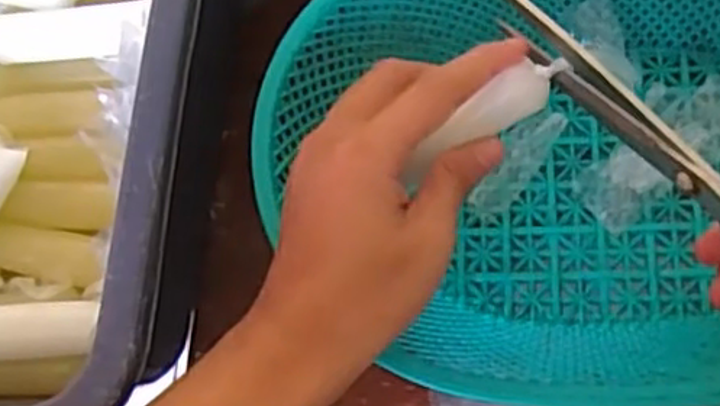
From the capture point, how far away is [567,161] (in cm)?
48.8

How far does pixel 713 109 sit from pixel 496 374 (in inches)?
7.75

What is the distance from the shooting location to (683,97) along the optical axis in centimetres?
48.0

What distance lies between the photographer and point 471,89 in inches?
13.47

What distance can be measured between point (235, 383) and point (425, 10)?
220mm

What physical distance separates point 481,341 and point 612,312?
0.079 m

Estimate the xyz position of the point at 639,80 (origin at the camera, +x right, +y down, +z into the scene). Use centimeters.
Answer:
(15.2, -6.7, 48.7)

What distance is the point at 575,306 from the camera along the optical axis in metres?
0.471

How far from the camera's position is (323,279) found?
33.2cm

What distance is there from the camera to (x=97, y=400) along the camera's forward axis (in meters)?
0.361

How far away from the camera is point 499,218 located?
49.0cm

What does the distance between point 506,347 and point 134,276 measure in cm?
17.6

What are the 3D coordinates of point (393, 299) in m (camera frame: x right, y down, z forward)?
(0.012, 0.035, 0.337)

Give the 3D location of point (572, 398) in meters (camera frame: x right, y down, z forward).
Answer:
(0.088, 0.080, 0.377)

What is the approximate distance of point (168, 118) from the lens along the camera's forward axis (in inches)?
15.33

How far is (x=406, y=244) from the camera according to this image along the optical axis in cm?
33.7
